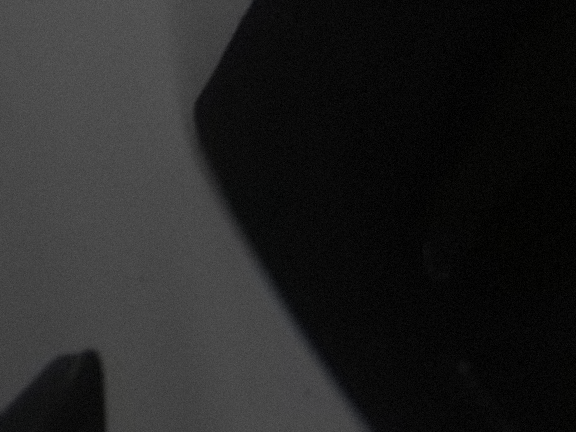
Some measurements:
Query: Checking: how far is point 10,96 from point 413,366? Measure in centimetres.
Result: 13.4
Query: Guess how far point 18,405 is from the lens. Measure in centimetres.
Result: 10.2
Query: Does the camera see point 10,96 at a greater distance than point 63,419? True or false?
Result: True.
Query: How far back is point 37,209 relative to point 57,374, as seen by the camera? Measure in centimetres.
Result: 14.8
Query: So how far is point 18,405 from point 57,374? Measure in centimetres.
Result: 0.8
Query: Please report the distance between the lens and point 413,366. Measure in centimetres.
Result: 25.0
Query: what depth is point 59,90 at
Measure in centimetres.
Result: 27.0
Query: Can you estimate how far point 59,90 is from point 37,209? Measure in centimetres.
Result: 3.6
